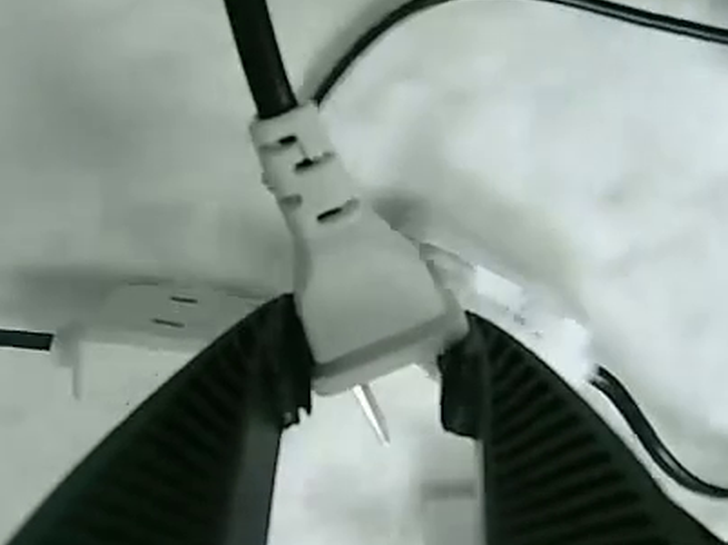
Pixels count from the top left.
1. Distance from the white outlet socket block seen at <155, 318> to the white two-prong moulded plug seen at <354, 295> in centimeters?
roughly 8.3 cm
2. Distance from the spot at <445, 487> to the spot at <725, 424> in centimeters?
roughly 7.4 cm
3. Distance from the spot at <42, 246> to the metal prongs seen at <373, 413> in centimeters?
roughly 8.7 cm
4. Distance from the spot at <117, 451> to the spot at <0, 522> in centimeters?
roughly 14.1 cm
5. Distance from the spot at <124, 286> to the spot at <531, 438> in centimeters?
roughly 12.4 cm
